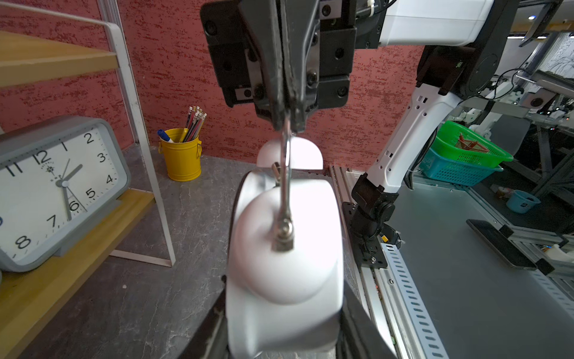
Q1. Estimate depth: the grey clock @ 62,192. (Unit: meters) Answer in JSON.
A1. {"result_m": 0.218}

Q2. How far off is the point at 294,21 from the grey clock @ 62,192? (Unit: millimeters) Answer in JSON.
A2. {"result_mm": 286}

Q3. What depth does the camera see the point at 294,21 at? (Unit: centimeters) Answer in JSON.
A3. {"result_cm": 9.9}

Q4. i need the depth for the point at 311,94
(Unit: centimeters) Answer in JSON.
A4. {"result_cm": 13.6}

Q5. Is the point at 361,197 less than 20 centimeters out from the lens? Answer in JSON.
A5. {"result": false}

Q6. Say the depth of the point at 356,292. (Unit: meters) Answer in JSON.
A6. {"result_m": 0.403}

